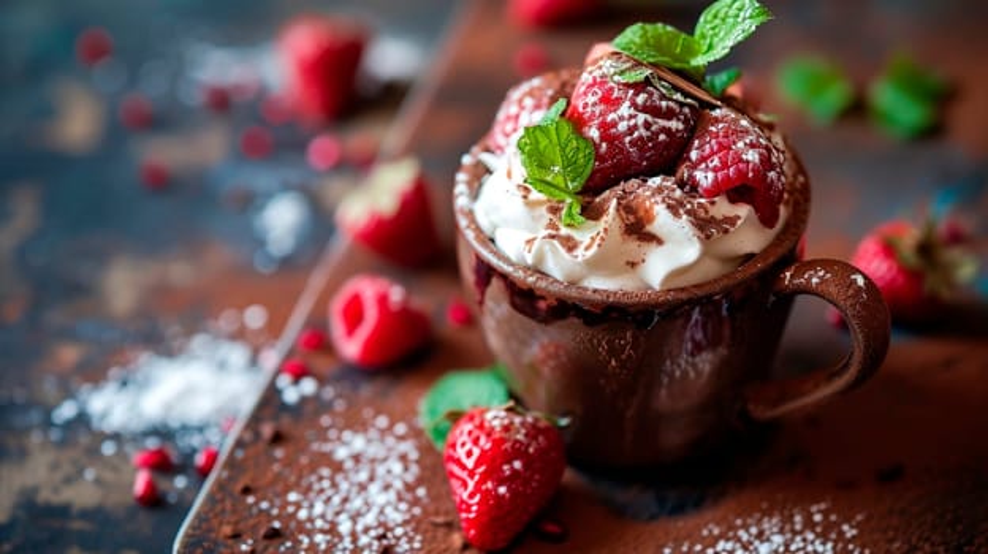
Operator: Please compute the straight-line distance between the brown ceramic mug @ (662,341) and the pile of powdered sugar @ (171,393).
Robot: 0.162 m.
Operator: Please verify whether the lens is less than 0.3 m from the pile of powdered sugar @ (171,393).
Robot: No.
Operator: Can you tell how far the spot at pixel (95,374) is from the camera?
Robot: 0.514 m.
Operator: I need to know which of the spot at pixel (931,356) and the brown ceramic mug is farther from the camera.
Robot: The spot at pixel (931,356).
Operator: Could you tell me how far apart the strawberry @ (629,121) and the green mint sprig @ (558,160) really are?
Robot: 0.020 m.
